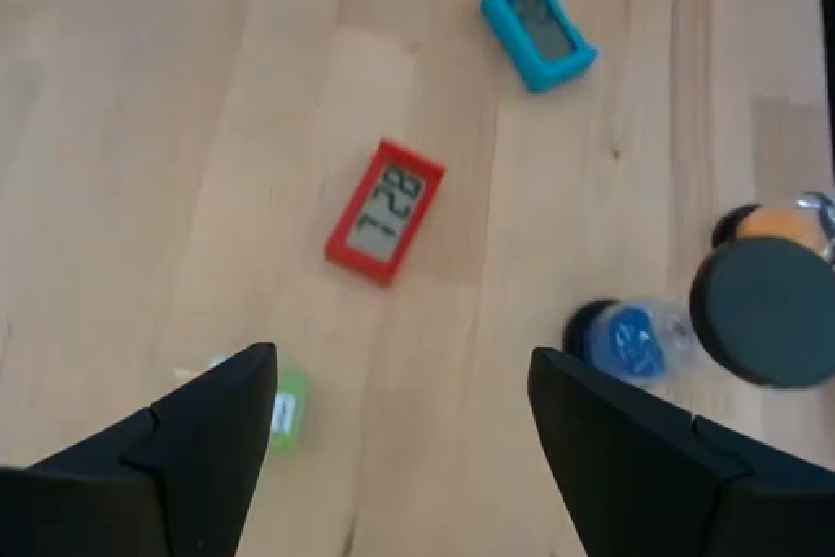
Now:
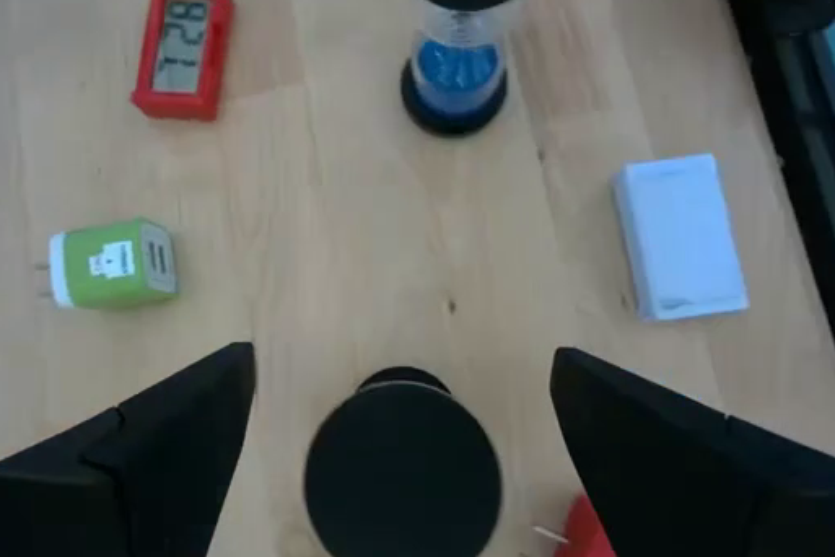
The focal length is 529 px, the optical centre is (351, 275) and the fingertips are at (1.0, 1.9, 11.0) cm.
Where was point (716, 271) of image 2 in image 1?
out of view
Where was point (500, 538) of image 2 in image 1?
out of view
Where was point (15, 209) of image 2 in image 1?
[161, 301]
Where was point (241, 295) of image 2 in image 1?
[355, 464]
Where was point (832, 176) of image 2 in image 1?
out of view
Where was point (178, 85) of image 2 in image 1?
[370, 247]
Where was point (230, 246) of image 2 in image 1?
[362, 415]
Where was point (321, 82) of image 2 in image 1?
[495, 289]
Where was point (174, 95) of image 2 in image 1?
[365, 256]
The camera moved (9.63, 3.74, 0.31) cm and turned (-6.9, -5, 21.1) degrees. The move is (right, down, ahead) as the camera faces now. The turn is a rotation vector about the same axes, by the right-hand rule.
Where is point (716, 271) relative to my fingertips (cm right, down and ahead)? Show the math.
In image 1: out of view, so can't triangulate
Depth: about 19.6 cm
Right of the camera: about 13.7 cm
Down from the camera: about -0.2 cm
From the fingertips = (right, down, depth) - fingertips = (13.7, -0.2, 19.6) - (1.0, 1.9, 11.0) = (12.7, -2.1, 8.6) cm
Is that point where the fingertips would close? no
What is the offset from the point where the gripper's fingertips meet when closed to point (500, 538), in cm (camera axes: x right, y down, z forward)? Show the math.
In image 1: out of view, so can't triangulate
Depth: about 20.8 cm
Right of the camera = (x - centre x) * depth / focal length = (500 - 351) * 20.8 / 529 = 5.9 cm
Down from the camera = (y - centre y) * depth / focal length = (538 - 275) * 20.8 / 529 = 10.3 cm
From the fingertips = (right, down, depth) - fingertips = (5.9, 10.3, 20.8) - (1.0, 1.9, 11.0) = (4.9, 8.4, 9.8) cm
Is that point where the fingertips would close? no
